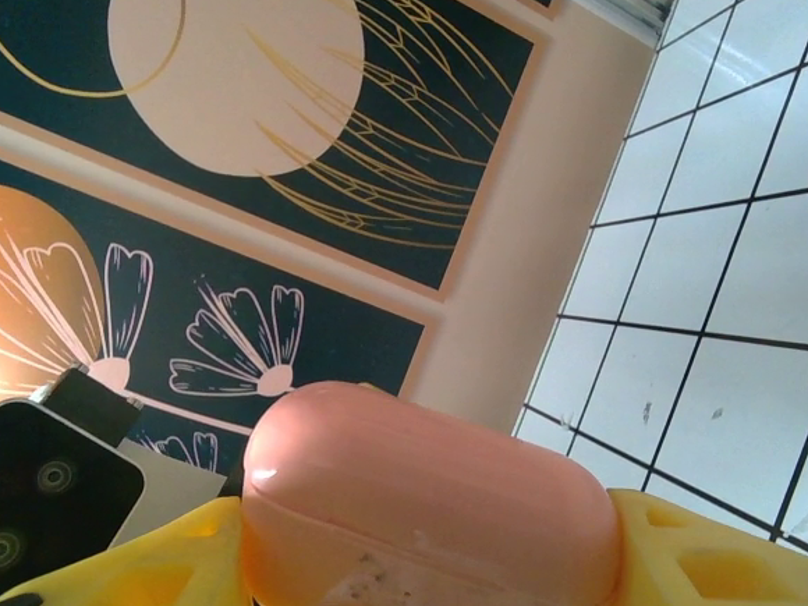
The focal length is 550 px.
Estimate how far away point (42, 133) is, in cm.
52.6
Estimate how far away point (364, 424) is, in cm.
8.1
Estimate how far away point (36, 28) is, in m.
0.519
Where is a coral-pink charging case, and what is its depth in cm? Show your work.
Location: (414, 532)
Edge pixels: (246, 480), (611, 590)
Size in pixels = √((611 − 246)² + (590 − 480)²) = 381 px
Actual size ≈ 5.5 cm
Distance from the camera = focal length × actual size ÷ size in pixels = 550 × 5.5 ÷ 381 = 7.9 cm
